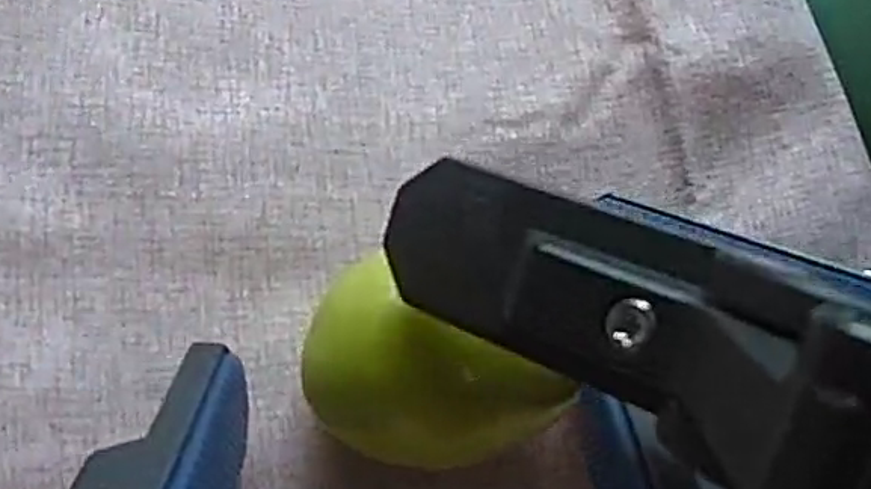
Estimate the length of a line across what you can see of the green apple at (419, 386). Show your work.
Actual size ≈ 3.1 cm
Opposite edges: (316, 314), (508, 448)
Size in the image = √((508 − 316)² + (448 − 314)²) = 234 px
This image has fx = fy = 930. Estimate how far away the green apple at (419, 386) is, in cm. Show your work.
Distance = focal length × actual size ÷ size in the image = 930 × 3.1 ÷ 234 = 12.3 cm
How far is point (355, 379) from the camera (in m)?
0.115
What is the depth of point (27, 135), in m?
0.134
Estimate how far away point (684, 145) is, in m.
0.179
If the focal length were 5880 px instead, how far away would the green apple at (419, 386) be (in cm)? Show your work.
Distance = focal length × actual size ÷ size in the image = 5880 × 3.1 ÷ 234 = 77.9 cm
